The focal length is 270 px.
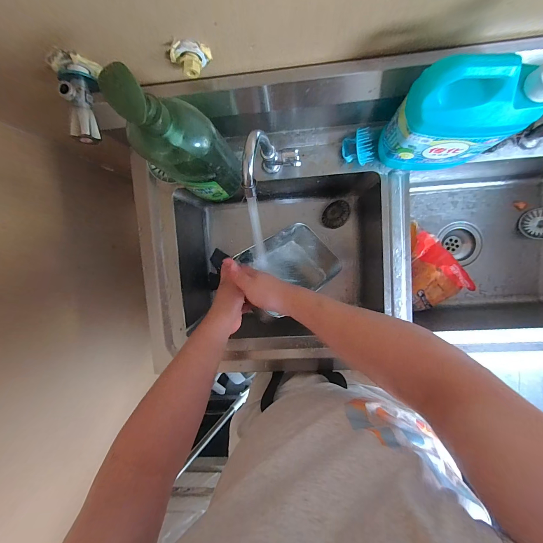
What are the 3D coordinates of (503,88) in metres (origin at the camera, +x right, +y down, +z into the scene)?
(0.252, -0.199, 0.291)

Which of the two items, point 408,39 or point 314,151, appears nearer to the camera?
point 408,39

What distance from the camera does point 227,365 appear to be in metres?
0.54

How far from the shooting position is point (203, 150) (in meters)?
0.33

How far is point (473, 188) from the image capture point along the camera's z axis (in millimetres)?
683

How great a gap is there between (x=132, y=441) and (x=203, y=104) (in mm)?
498

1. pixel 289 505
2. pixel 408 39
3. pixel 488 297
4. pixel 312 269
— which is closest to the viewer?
pixel 289 505

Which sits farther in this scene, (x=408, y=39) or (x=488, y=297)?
(x=488, y=297)

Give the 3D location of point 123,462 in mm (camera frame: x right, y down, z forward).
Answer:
(-167, 214, 301)

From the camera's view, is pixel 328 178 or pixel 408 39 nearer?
pixel 408 39

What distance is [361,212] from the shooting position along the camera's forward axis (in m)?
0.68

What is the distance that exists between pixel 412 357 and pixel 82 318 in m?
0.73

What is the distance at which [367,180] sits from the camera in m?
0.64

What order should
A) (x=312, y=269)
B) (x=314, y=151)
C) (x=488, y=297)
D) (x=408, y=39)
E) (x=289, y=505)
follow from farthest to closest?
(x=488, y=297) > (x=312, y=269) > (x=314, y=151) > (x=408, y=39) > (x=289, y=505)

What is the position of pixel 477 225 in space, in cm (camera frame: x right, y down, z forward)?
(53.7, -11.9, 69.7)

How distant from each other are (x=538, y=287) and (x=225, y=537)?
89.6 cm

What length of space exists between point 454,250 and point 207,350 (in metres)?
0.70

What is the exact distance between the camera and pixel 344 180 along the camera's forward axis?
0.66 m

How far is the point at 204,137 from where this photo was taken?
33.0cm

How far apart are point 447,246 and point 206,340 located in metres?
0.69

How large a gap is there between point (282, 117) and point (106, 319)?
67.4 centimetres

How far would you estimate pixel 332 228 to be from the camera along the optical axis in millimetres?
708

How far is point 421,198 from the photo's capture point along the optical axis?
27.19 inches
